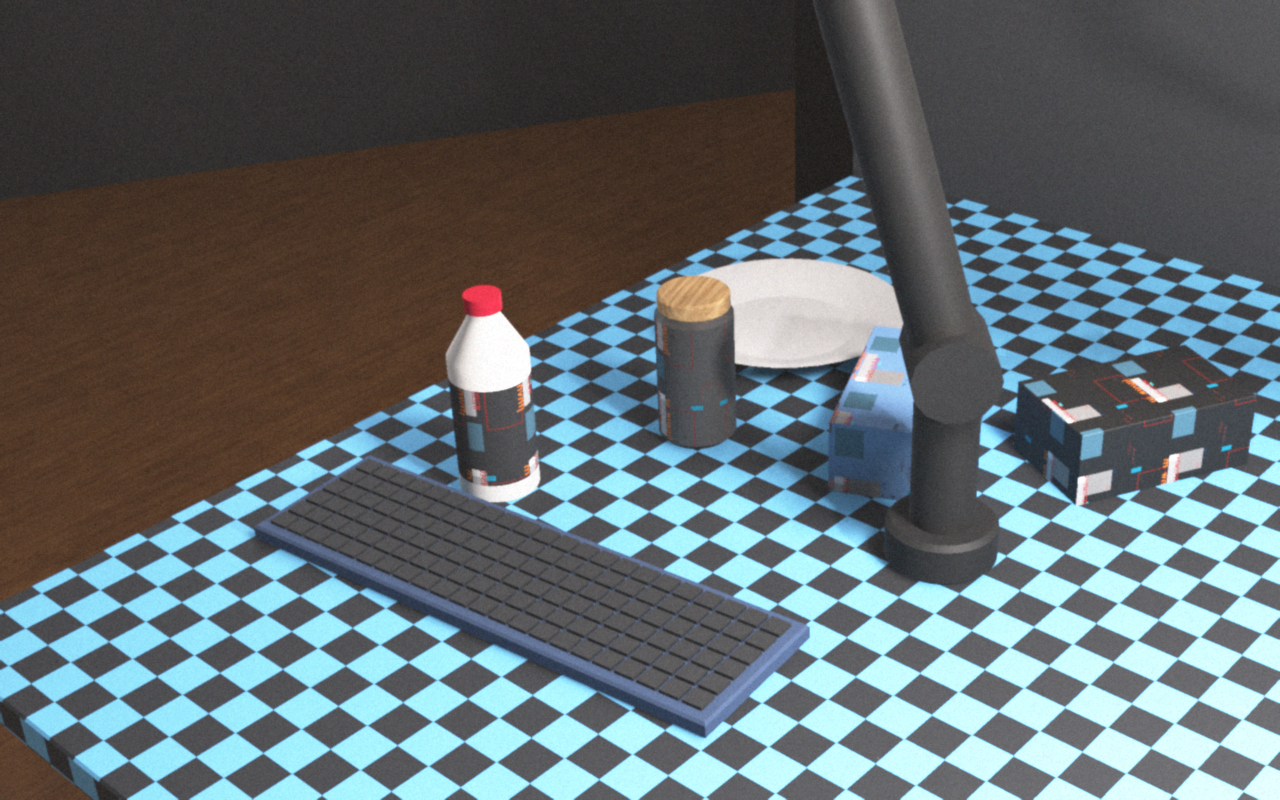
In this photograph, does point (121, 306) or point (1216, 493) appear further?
point (121, 306)

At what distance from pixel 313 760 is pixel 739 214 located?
10.246 ft

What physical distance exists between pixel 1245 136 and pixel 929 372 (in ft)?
2.070

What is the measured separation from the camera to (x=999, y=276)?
1732 millimetres

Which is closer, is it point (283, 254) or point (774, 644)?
point (774, 644)

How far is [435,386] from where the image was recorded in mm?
1583

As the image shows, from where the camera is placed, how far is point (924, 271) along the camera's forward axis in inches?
46.11

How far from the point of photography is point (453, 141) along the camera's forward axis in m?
4.670

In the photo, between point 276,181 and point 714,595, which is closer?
point 714,595

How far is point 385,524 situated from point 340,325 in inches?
95.55

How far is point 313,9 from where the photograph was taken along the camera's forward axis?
443.7cm

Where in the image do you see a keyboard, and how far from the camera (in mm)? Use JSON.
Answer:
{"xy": [540, 592], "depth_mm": 1265}

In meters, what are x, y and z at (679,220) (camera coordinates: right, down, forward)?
(0.094, -0.429, 4.138)

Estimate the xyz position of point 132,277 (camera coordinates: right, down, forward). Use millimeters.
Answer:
(-1171, -283, 3990)

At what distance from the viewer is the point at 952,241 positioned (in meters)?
1.175

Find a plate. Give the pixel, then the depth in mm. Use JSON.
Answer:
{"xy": [804, 311], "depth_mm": 1674}

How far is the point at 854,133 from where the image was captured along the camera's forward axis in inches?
44.79

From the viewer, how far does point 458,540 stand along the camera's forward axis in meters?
1.330

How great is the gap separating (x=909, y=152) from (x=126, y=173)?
371.8 centimetres
